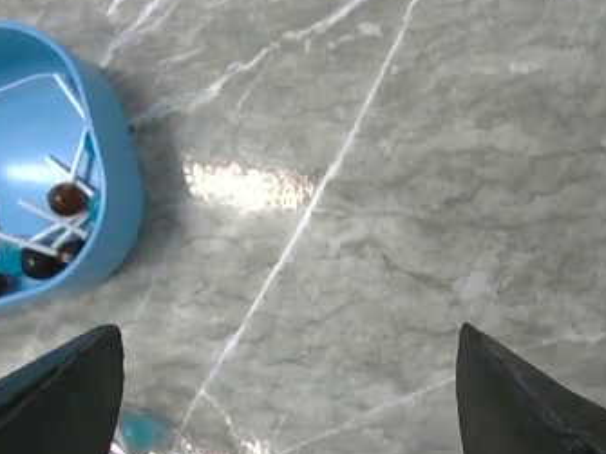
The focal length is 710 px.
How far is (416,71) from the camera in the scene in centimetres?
27.5

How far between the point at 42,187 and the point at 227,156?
0.257ft

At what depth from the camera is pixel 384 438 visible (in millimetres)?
268

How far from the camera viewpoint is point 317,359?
10.82 inches

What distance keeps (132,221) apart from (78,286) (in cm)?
3.4

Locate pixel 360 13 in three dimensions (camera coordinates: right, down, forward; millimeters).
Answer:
(23, -83, 281)

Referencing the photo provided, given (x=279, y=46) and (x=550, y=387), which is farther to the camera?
(x=279, y=46)

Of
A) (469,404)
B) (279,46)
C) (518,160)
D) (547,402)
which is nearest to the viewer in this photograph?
(547,402)

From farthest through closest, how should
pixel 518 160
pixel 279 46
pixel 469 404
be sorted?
1. pixel 279 46
2. pixel 518 160
3. pixel 469 404

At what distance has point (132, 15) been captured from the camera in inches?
11.75

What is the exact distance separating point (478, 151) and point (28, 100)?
183mm

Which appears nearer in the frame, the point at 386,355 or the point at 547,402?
the point at 547,402

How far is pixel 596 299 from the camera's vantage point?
25.7 cm

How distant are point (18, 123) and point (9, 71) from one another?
0.070 ft

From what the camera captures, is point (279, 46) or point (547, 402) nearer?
point (547, 402)

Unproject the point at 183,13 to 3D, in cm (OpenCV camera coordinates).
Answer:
(-4.9, -8.7, 29.4)

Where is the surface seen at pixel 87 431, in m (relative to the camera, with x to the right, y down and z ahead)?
(-0.039, 0.037, 0.128)

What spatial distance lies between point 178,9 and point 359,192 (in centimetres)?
10.6

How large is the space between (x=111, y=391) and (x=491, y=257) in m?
0.17

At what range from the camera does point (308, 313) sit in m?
0.28

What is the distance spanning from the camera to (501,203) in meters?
0.27

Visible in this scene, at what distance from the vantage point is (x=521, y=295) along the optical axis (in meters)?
0.26

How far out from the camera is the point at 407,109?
275 millimetres
